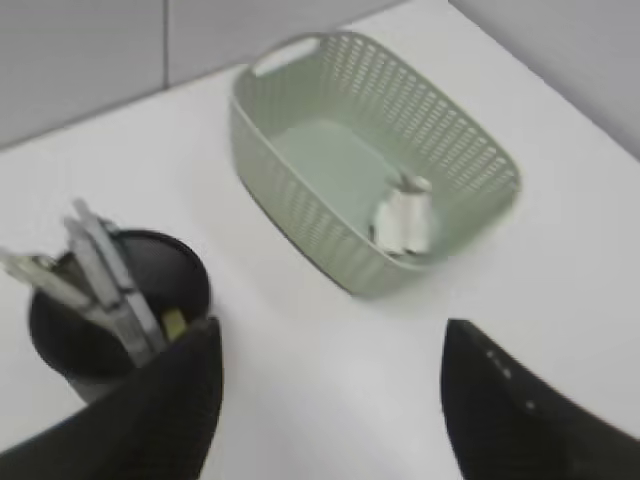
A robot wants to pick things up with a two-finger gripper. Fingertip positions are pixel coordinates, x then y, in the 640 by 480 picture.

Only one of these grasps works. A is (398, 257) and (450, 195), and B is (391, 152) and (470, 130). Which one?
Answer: B

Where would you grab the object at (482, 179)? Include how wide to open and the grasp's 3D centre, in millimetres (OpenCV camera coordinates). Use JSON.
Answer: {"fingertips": [[386, 191], [468, 259]], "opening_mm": 90, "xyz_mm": [91, 1, 421]}

